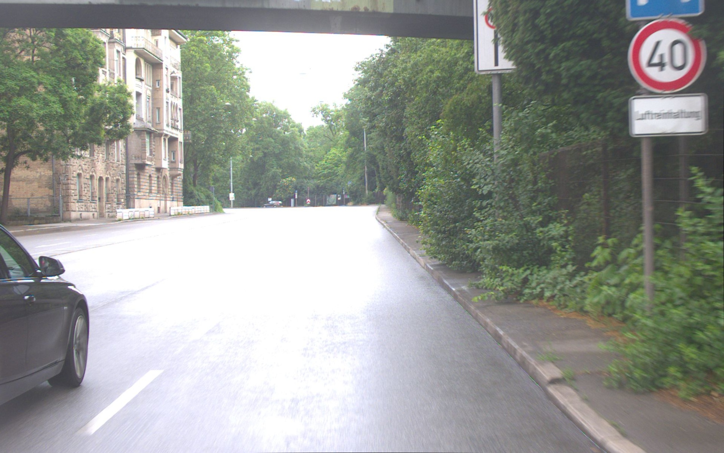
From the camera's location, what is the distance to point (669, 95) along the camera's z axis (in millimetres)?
10379

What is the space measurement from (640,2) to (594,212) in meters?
5.10

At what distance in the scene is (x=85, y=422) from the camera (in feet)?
29.5

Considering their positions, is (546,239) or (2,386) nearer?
(2,386)

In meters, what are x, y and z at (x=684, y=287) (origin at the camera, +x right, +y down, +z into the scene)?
(2.79, 0.56, 11.09)

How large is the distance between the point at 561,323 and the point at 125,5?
10303 mm

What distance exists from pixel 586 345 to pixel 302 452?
16.1 feet

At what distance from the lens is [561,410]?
9.70 meters

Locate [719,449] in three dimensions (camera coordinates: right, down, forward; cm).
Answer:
(220, 138, 791)

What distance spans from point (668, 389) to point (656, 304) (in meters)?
0.64

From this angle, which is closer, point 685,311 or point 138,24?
point 685,311

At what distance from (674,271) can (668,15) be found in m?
2.13

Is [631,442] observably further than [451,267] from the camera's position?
No

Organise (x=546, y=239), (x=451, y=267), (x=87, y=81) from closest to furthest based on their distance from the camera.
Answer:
1. (x=546, y=239)
2. (x=451, y=267)
3. (x=87, y=81)

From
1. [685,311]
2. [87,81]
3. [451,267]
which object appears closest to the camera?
[685,311]

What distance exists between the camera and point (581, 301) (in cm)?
1476

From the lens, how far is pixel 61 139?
3022 inches

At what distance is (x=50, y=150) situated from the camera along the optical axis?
249ft

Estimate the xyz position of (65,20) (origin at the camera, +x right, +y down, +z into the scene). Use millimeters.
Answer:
(-5181, -3510, 22763)

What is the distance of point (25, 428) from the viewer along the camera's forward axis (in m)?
8.55

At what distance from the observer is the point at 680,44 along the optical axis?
10.3m

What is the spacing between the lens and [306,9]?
846 inches

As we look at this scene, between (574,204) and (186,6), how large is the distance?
813 cm
